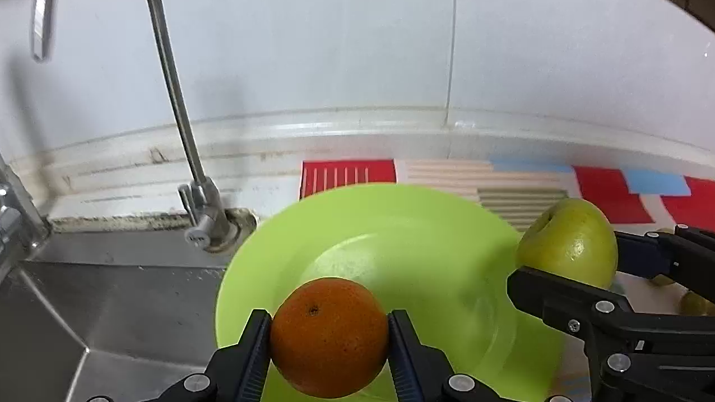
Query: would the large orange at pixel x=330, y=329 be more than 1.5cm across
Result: Yes.
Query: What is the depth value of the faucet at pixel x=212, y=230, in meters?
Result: Around 0.270m.
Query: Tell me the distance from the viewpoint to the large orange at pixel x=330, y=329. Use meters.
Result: Around 0.098m.
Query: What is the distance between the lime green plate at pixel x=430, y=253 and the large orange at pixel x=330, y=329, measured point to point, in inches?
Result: Around 6.4in.
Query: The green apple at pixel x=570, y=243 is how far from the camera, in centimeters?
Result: Around 10.9cm.
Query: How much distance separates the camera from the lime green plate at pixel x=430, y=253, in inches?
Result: Around 9.5in.
